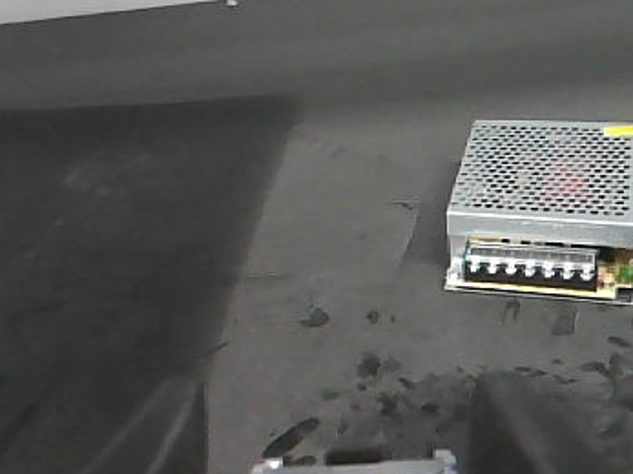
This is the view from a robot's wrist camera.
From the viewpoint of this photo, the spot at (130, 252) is 22.0 in away.
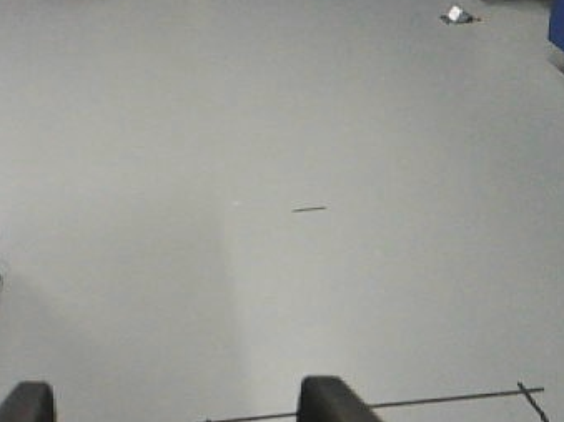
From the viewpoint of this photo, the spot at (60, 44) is 133.0 in away.
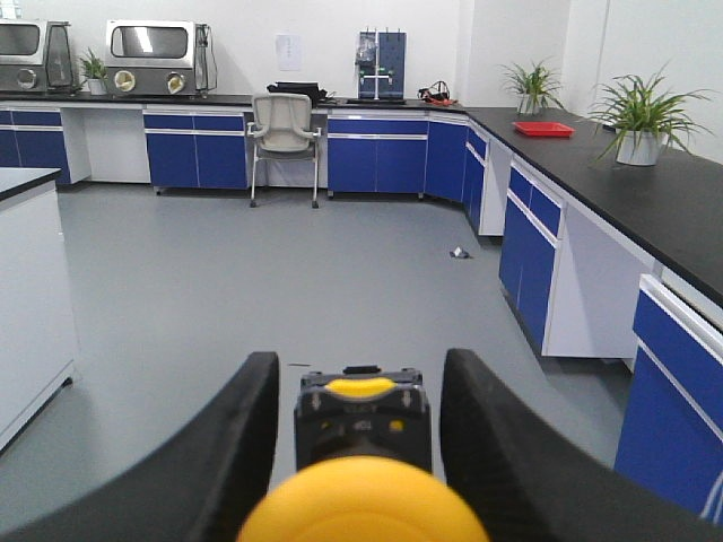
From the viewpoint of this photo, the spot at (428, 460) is 4.3 in away.
